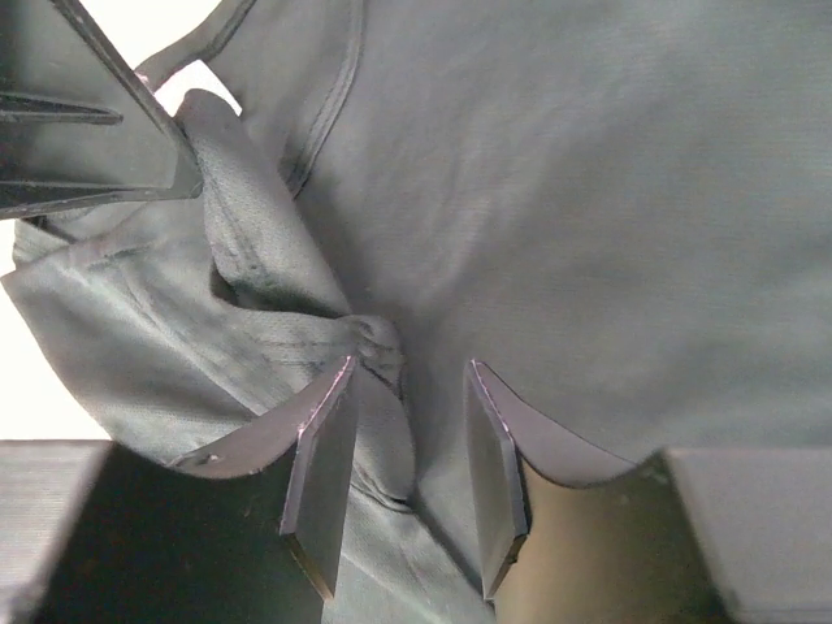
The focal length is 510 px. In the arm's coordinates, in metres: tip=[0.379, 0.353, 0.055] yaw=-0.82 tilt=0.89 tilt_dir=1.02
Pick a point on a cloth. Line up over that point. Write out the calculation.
Cloth: pixel (573, 191)
Going straight down, the gripper lands at: (440, 360)
Error right in the image ≈ 0.045 m
Error up in the image ≈ 0.056 m
Image right, in the arm's axes = (cos(yaw), sin(yaw)) = (cos(-0.82), sin(-0.82)) = (0.682, -0.731)
Image up, in the arm's axes = (-sin(yaw), cos(yaw)) = (0.731, 0.682)
Move = error right * image right + error up * image up = 0.045 * (0.682, -0.731) + 0.056 * (0.731, 0.682) = (0.072, 0.005) m
Goal = tip + move = (0.379, 0.353) + (0.072, 0.005) = (0.451, 0.358) m
Distance to move = sqrt(0.072^2 + 0.005^2) = 0.072 m
Already lined up (within 0.02 m)? 0.072 >= 0.02, so no
